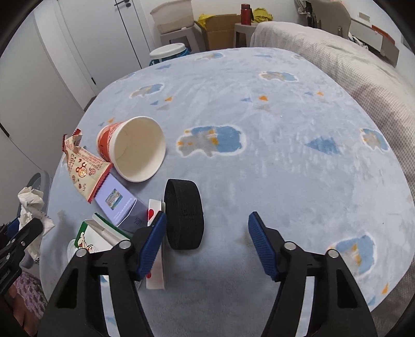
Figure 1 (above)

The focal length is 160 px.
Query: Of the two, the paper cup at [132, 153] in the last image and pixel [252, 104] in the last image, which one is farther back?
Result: pixel [252, 104] in the last image
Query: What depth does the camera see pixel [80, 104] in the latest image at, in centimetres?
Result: 125.7 cm
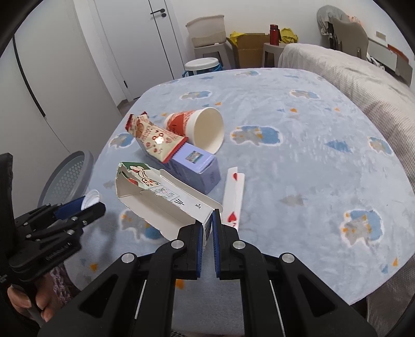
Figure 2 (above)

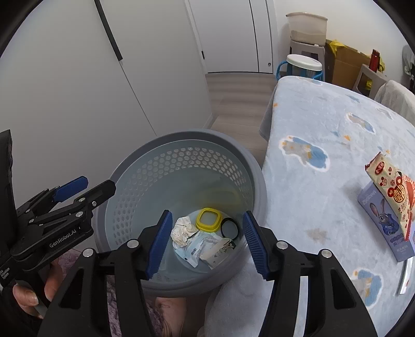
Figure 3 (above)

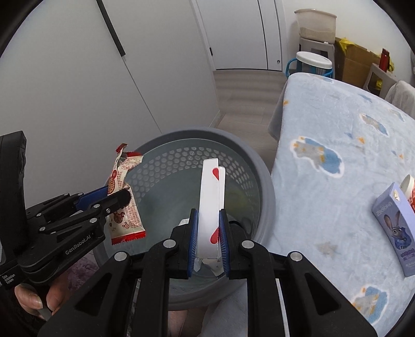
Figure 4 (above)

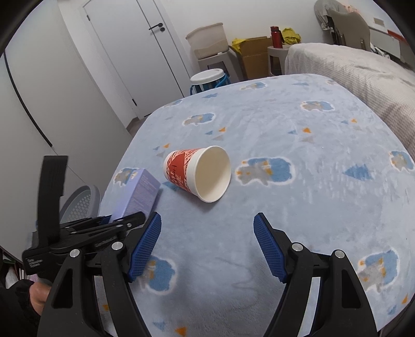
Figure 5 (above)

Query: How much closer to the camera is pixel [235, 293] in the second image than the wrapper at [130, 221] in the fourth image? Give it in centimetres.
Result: 3.7 cm
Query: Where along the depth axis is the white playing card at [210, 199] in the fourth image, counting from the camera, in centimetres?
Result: 12.6 cm
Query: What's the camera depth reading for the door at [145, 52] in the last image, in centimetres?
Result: 126.4 cm
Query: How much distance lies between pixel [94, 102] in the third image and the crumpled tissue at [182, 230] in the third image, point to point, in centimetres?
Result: 42.4 cm
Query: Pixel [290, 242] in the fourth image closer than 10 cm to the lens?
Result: no
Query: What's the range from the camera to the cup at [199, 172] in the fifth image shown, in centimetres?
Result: 18.9 cm
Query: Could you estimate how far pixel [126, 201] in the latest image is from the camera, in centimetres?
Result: 19.5 cm
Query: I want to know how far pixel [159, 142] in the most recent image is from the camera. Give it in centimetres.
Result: 37.6 cm
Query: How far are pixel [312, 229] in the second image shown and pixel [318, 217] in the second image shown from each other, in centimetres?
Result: 1.8 cm
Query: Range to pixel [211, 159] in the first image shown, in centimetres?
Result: 18.1 cm
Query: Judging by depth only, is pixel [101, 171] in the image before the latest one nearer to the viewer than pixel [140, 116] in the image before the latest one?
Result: yes
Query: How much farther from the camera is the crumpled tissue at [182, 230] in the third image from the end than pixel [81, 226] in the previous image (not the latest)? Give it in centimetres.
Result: 30.8 cm
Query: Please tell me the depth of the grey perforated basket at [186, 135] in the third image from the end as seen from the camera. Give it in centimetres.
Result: 27.6 cm
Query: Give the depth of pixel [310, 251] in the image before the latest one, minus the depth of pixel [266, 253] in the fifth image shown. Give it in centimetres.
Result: 3.7 cm
